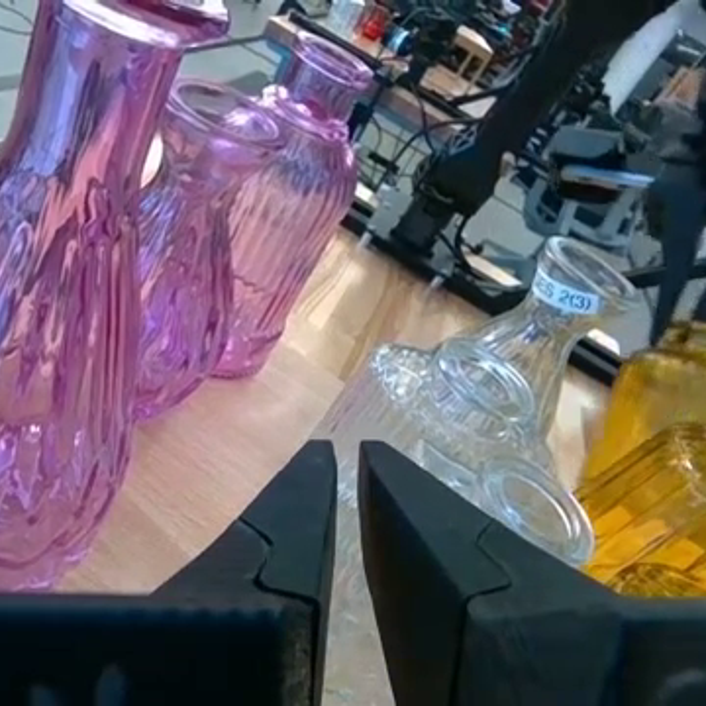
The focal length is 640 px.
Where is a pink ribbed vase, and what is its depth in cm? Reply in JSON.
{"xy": [218, 130], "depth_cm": 17.4}
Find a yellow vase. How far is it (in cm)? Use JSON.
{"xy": [697, 350], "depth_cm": 29.6}
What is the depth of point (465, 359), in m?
0.191
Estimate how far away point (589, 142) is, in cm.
34.4
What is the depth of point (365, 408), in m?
0.182
